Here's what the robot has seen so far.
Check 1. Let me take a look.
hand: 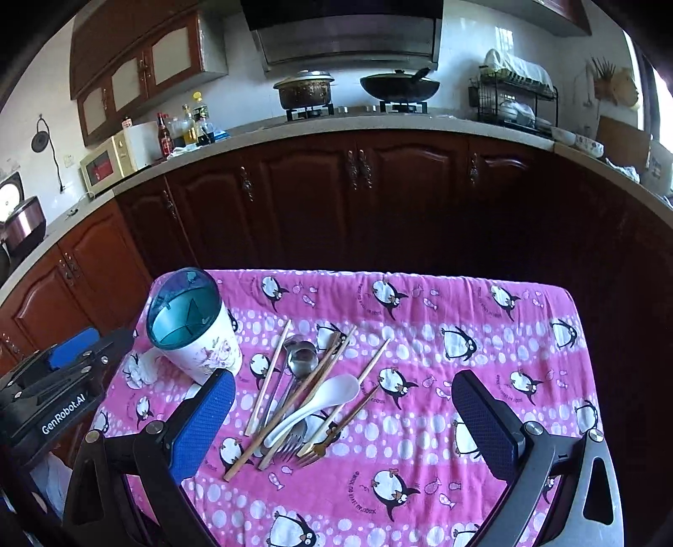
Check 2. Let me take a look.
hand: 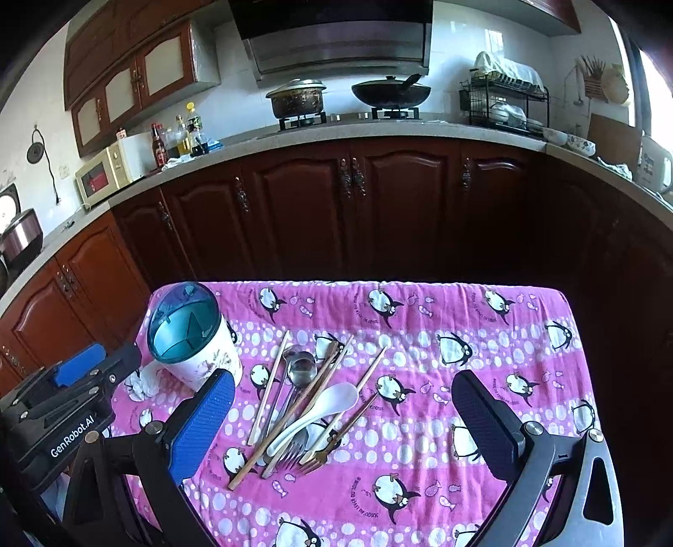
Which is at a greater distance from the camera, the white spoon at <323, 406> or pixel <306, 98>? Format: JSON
{"result": "pixel <306, 98>"}
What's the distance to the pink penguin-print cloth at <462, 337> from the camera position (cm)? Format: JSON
{"result_cm": 35.9}
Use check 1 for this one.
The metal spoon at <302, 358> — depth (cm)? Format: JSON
{"result_cm": 35.2}
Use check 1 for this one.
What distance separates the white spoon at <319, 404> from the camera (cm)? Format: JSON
{"result_cm": 30.8}
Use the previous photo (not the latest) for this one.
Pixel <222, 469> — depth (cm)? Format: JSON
{"result_cm": 24.3}
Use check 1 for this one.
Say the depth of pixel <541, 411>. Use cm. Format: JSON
{"result_cm": 24.0}
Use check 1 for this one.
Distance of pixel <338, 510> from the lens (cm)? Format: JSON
{"result_cm": 20.5}
